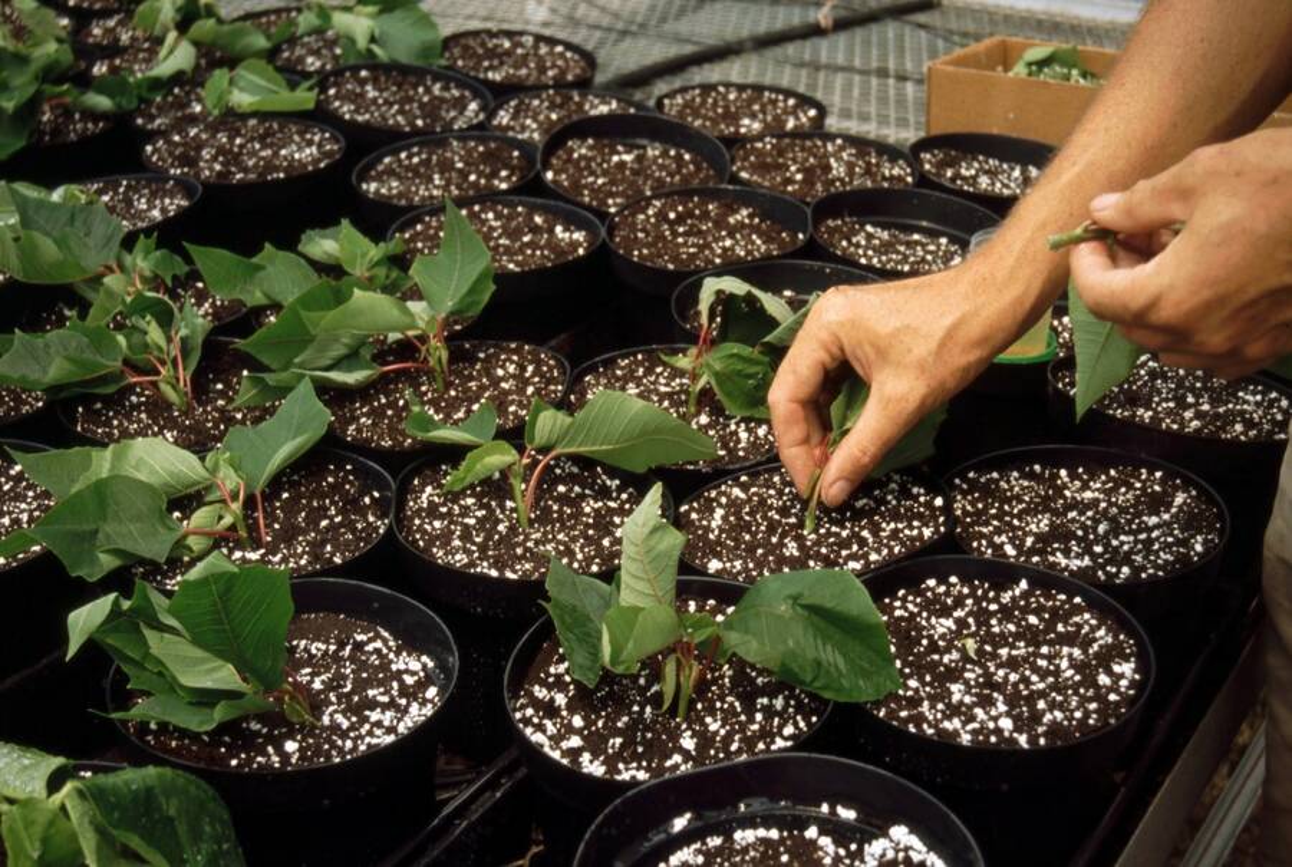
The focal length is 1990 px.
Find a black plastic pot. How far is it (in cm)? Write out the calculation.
Location: (1001, 758)
Edges: (849, 706), (1133, 732)
Size in the image = √((1133 − 849)² + (732 − 706)²) = 285 px
True size ≈ 14.0 cm
Depth = focal length × true size ÷ size in the image = 1990 × 14.0 ÷ 285 = 97.8 cm
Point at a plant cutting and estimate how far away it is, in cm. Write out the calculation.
Location: (559, 438)
Edges: (412, 435), (708, 438)
Size in the image = √((708 − 412)² + (438 − 435)²) = 296 px
True size ≈ 17.3 cm
Depth = focal length × true size ÷ size in the image = 1990 × 17.3 ÷ 296 = 116.3 cm
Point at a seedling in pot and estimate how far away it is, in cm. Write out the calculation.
Location: (695, 643)
Edges: (549, 600), (890, 649)
Size in the image = √((890 − 549)² + (649 − 600)²) = 345 px
True size ≈ 17.2 cm
Depth = focal length × true size ÷ size in the image = 1990 × 17.2 ÷ 345 = 99.2 cm
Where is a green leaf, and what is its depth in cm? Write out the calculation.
Location: (116, 462)
Edges: (13, 458), (206, 468)
Size in the image = √((206 − 13)² + (468 − 458)²) = 193 px
True size ≈ 11.1 cm
Depth = focal length × true size ÷ size in the image = 1990 × 11.1 ÷ 193 = 114.5 cm
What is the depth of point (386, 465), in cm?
124.5
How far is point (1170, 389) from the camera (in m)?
1.306
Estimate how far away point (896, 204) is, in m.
1.551
